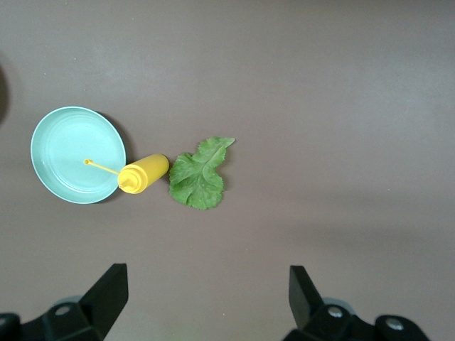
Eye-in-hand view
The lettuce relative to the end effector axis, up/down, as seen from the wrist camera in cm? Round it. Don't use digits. Up: one centimetre.
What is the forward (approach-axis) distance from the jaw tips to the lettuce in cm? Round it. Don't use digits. Thirty-nine centimetres.
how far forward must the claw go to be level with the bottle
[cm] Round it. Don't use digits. Twenty-seven centimetres.
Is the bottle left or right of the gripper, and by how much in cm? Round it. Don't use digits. Left: twelve centimetres.
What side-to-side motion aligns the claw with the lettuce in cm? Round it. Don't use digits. Left: four centimetres.
